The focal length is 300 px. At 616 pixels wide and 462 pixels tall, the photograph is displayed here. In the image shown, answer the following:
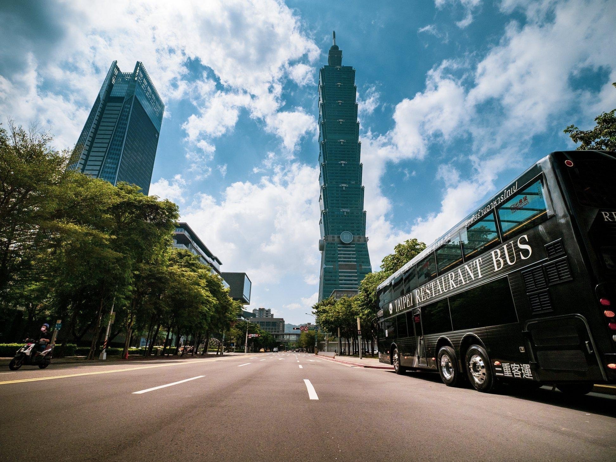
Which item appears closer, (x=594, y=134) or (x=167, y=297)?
(x=594, y=134)

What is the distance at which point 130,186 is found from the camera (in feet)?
74.8

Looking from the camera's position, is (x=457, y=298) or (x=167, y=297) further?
(x=167, y=297)

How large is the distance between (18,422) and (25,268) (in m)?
18.2

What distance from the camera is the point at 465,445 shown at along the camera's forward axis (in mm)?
3299

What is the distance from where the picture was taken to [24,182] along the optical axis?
46.5 feet

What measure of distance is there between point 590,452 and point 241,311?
53621 mm

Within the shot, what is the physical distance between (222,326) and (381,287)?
1394 inches

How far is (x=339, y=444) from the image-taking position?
327cm

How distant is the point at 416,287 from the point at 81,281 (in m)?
20.1

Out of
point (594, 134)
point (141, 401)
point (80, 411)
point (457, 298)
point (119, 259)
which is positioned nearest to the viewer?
point (80, 411)

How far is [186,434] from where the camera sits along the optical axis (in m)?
3.39

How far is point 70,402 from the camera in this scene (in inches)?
193

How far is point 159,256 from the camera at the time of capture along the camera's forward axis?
969 inches

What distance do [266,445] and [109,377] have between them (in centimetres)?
778

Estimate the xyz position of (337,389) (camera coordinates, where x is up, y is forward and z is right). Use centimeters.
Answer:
(-412, 781, 78)

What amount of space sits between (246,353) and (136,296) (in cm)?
5081

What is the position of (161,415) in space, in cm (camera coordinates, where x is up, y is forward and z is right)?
(-260, 423, -207)

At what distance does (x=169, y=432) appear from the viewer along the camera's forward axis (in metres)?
3.44

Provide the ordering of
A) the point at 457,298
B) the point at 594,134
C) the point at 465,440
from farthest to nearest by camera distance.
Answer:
1. the point at 594,134
2. the point at 457,298
3. the point at 465,440

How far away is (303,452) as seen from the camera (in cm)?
299

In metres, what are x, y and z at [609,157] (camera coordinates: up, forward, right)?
(1.50, 6.11, 6.14)

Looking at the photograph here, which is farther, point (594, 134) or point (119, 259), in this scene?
point (119, 259)
